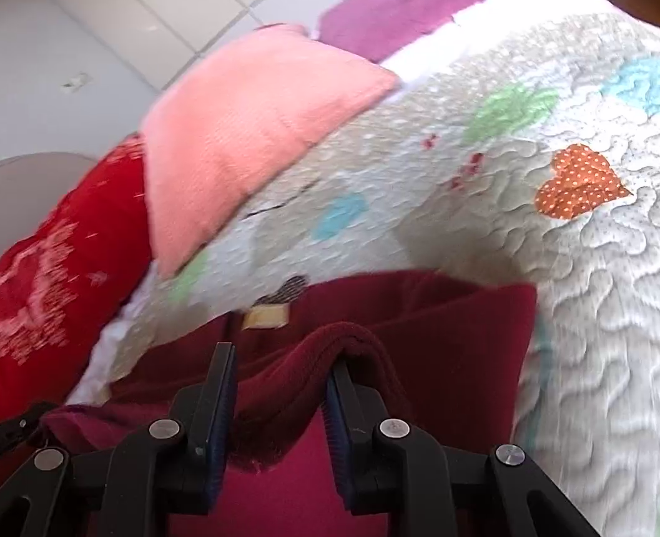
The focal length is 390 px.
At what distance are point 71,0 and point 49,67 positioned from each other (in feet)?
1.837

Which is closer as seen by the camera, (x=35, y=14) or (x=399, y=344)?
(x=399, y=344)

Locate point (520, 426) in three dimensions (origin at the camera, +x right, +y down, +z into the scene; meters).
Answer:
(0.090, 0.071, 0.151)

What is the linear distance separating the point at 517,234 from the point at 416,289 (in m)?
0.071

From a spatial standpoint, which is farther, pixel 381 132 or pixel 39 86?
pixel 39 86

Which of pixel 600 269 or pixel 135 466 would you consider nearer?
pixel 135 466

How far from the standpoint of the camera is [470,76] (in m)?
0.346

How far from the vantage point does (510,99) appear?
0.906 ft

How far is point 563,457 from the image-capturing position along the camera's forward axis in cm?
12.8

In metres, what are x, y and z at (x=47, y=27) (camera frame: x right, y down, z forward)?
(-1.593, -1.433, 1.460)

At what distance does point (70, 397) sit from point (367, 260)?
22.61 inches

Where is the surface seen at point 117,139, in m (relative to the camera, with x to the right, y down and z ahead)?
(-1.143, -0.714, 1.789)

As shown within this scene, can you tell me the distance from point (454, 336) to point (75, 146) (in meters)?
2.031

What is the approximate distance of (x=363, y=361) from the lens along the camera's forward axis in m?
0.116

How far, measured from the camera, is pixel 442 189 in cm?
27.2

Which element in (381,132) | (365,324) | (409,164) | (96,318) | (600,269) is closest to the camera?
(600,269)

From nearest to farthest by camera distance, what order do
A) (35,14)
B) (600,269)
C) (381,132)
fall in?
(600,269), (381,132), (35,14)

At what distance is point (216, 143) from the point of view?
45.5 cm

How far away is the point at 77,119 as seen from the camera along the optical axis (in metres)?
1.590

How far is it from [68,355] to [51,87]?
5.831 ft

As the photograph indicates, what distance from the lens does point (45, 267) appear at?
0.553 meters

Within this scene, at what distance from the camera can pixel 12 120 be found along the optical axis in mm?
1266

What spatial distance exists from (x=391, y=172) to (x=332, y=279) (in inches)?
4.45
